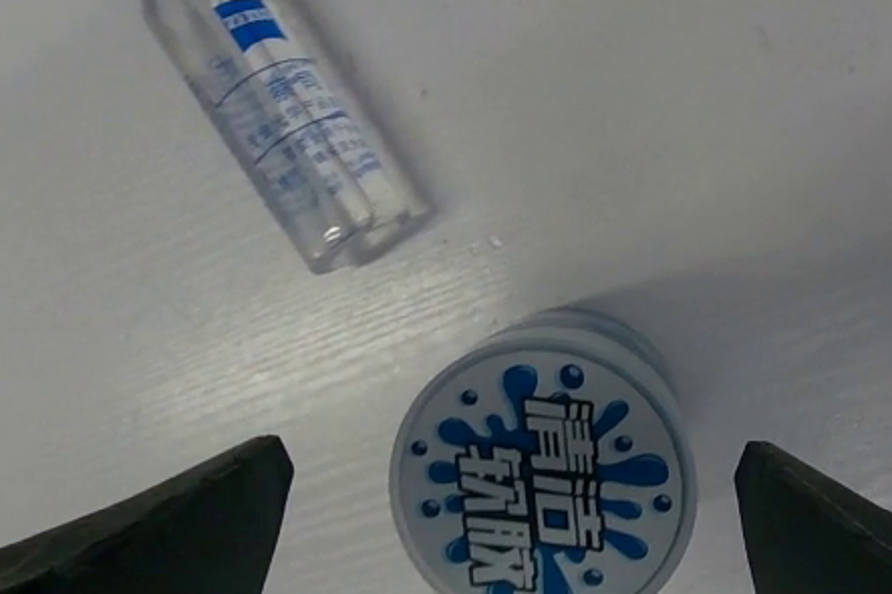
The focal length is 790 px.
teleop check: sideways distance from claw to the bottle seen at (323, 168)?
5.0 centimetres to the left
How far does the TCP still need to travel forward to reach the level of the bottle seen at (323, 168)?
8.4 centimetres
